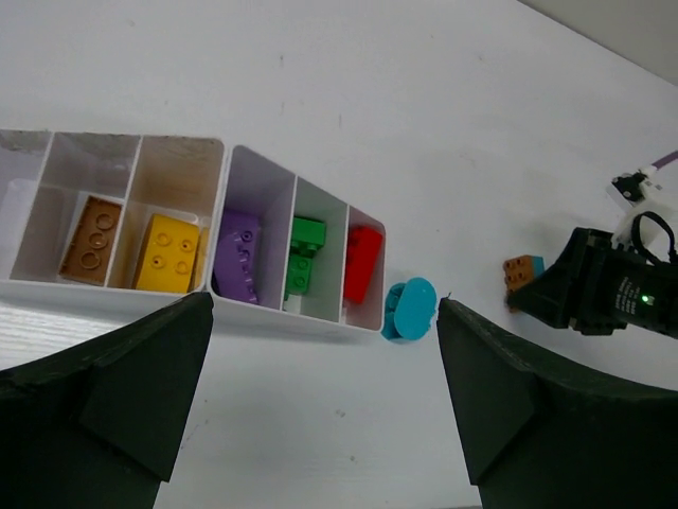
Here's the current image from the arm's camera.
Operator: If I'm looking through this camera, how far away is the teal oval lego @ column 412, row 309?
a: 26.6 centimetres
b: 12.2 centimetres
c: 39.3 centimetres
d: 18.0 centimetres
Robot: c
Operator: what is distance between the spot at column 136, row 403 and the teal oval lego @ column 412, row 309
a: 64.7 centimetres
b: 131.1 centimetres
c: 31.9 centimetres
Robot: c
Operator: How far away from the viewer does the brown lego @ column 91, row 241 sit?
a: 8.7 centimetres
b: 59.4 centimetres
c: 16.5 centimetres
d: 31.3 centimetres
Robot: d
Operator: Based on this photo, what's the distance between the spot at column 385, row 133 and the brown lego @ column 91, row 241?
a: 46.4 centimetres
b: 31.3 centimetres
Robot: b
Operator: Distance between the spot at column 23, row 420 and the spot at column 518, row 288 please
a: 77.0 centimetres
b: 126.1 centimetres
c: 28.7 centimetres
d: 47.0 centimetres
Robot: d
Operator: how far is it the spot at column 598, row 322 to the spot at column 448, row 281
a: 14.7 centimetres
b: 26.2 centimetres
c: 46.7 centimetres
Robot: a
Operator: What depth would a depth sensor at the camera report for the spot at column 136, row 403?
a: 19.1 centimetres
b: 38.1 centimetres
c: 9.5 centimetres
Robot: c
